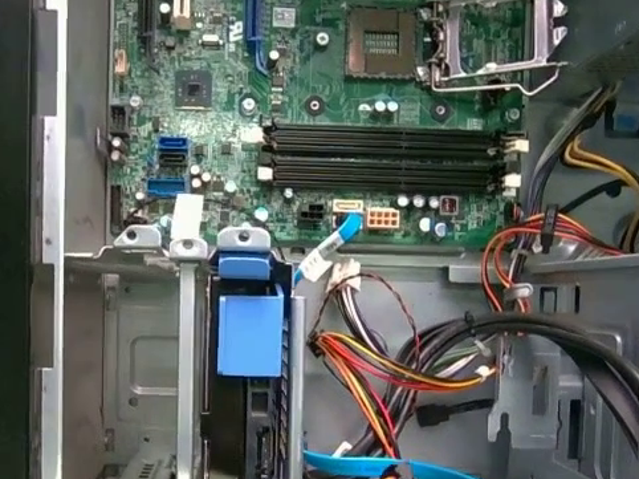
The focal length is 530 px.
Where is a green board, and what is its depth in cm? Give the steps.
Pixel: (151, 86)
Edges: (130, 112), (519, 118)
Size in pixels = √((519 - 130)² + (118 - 112)²) = 389 px
Real size ≈ 23.1 cm
Distance from the camera = focal length × real size / size in pixels = 530 × 23.1 / 389 = 31.5 cm
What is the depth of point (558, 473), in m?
0.273
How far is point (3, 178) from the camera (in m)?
0.153
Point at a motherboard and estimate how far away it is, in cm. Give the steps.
Pixel: (284, 105)
Edges: (110, 114), (521, 118)
Size in pixels = √((521 - 110)² + (118 - 114)²) = 411 px
Real size ≈ 24.2 cm
Distance from the camera = focal length × real size / size in pixels = 530 × 24.2 / 411 = 31.2 cm
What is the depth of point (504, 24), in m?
0.309
